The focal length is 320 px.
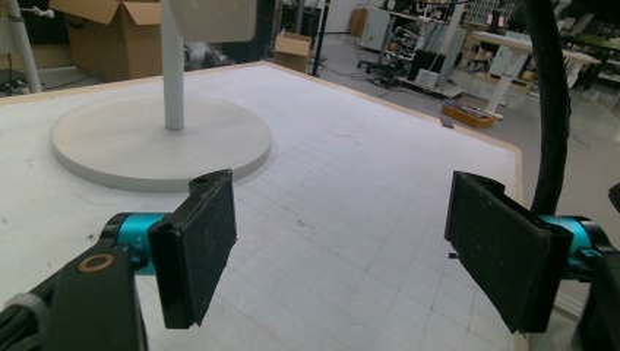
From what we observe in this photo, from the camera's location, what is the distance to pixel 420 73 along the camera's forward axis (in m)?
3.366

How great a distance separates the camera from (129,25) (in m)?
1.786

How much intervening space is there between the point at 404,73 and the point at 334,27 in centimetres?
150.6

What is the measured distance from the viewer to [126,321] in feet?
0.161

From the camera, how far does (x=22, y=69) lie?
5.258 feet

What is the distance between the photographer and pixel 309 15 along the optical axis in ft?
11.059

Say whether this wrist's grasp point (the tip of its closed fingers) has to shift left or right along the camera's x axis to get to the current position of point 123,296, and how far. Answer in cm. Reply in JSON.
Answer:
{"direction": "left", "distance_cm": 4.3}

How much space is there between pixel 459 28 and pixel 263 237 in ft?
12.767

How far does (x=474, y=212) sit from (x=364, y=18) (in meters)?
4.941

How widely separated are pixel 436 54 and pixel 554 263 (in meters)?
3.748

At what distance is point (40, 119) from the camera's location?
32.5 centimetres

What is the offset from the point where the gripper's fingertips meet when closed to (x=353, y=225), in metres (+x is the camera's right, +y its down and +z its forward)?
(0.027, 0.037, 0.153)

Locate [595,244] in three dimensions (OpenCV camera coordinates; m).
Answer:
(0.067, 0.016, 0.073)

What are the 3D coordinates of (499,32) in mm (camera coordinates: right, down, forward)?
(2174, -1611, 3578)

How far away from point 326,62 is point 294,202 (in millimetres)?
3636

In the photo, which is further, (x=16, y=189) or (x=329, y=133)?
(x=329, y=133)

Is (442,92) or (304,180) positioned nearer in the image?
(304,180)

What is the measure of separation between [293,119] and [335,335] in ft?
1.049

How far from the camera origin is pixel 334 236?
251 millimetres

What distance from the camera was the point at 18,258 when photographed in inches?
7.24

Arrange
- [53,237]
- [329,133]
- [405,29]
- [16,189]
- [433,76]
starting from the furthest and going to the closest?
1. [405,29]
2. [433,76]
3. [329,133]
4. [16,189]
5. [53,237]

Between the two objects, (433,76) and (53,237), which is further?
(433,76)

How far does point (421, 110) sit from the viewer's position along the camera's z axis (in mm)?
2891

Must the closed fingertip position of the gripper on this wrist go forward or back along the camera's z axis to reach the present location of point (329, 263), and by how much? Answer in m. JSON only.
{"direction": "forward", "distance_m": 0.112}

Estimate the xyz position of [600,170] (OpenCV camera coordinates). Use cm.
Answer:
(236.3, -3.0, 254.6)

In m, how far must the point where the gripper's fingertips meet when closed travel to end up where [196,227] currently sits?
0.053

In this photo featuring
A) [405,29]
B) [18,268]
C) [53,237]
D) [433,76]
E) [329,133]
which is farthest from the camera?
[405,29]
